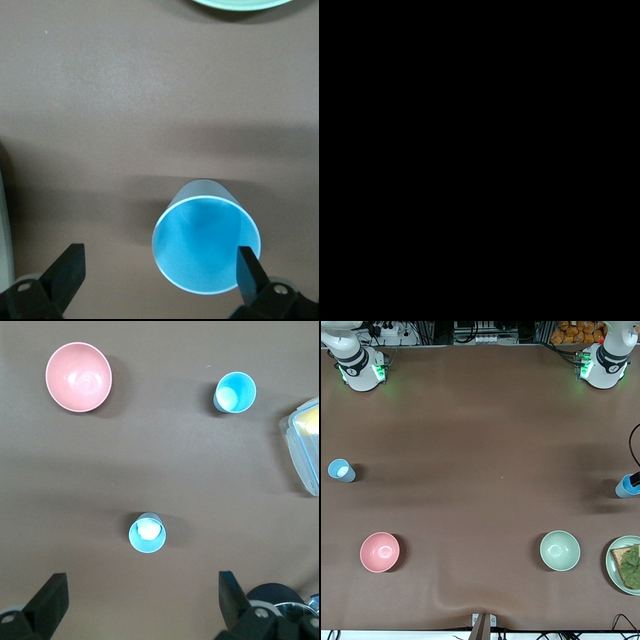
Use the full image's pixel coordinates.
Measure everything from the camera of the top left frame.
depth from camera for the cup at (204, 246)
Answer: Approximately 9.2 inches.
Camera distance of the surface at (2, 28)?
Answer: Its depth is about 10.0 inches.
how far past the surface at (240, 107) is the surface at (34, 244), depth-wise
Answer: Around 2.3 inches deeper.
Report the depth value at the surface at (219, 216).
Answer: Looks like 10.0 inches.
Work out how far the surface at (159, 294) is from the camera's viewpoint.
Answer: About 11.3 inches from the camera.
